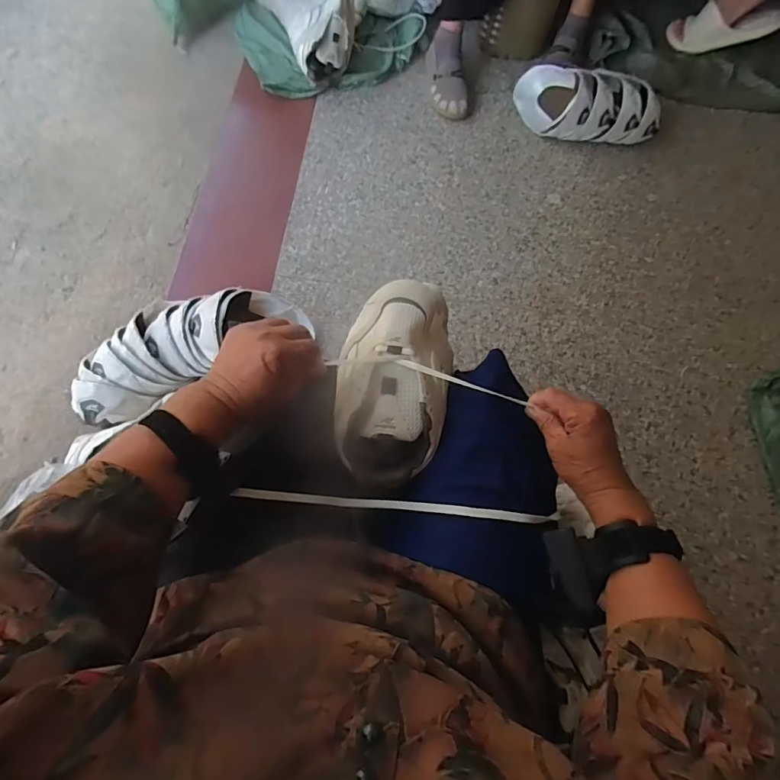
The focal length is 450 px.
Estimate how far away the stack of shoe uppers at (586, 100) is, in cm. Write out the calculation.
Edges: (512, 99), (661, 110)
Real size ≈ 37.2 cm
Size in pixels = √((661 - 512)² + (110 - 99)²) = 149 px
Depth = focal length × real size / size in pixels = 450 × 37.2 / 149 = 112.3 cm
